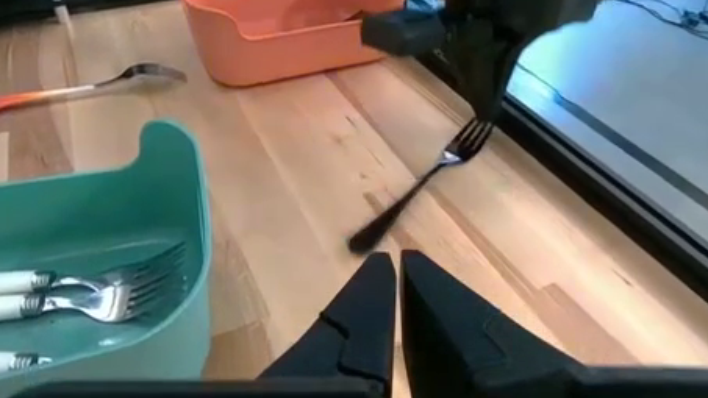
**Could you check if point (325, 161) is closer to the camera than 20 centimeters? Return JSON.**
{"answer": false}

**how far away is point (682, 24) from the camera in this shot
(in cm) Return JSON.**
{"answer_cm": 274.4}

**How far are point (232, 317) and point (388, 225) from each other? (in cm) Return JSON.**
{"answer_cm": 11.5}

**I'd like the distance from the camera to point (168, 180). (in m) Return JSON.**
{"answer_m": 0.289}

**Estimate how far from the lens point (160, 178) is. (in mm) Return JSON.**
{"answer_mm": 290}

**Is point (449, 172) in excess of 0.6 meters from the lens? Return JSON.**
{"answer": false}

